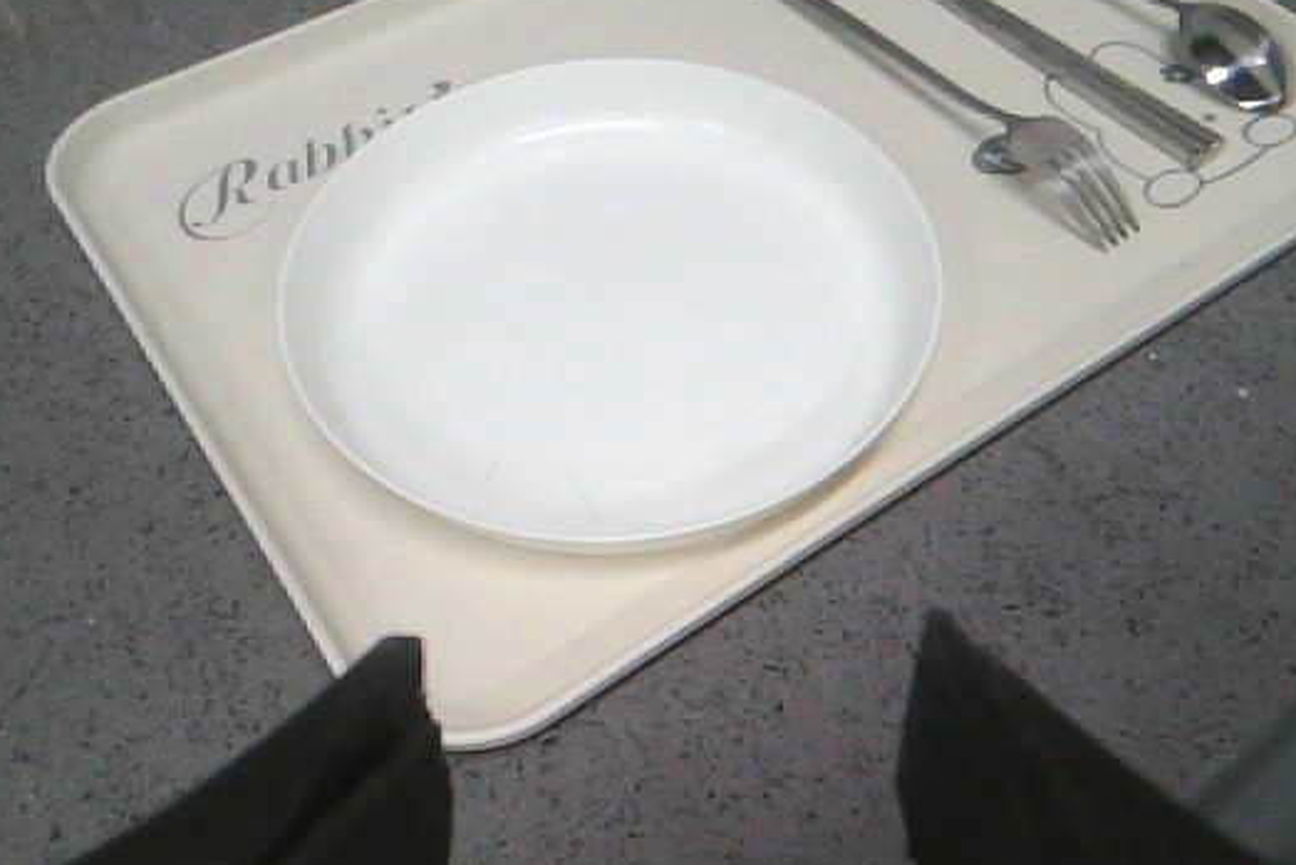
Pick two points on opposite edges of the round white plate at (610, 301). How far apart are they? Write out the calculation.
True span ≈ 18.1 cm
Edge pixels: (281, 304), (940, 304)
Apparent span = 940 − 281 = 659 px
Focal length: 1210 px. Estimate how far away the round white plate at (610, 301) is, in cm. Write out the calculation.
Depth = focal length × true span / apparent span = 1210 × 18.1 / 659 = 33.2 cm
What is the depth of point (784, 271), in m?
0.36
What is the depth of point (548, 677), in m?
0.29
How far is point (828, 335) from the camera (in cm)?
34.5
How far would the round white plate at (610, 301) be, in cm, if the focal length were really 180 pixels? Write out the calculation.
Depth = focal length × true span / apparent span = 180 × 18.1 / 659 = 4.9 cm
